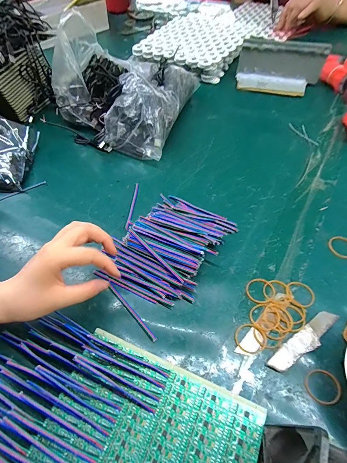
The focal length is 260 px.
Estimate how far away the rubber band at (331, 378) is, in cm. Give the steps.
Endpoints: (304, 386), (341, 386)
Actual span ≈ 3.8 cm
Apparent span = 341 − 304 = 37 px
Distance from the camera = focal length × actual span / apparent span = 260 × 3.8 / 37 = 26.7 cm
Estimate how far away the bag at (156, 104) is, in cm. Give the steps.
Endpoints: (169, 64), (126, 155)
Actual span ≈ 19.3 cm
Apparent span = √((169 − 126)² + (155 − 64)²) = 101 px
Distance from the camera = focal length × actual span / apparent span = 260 × 19.3 / 101 = 49.7 cm
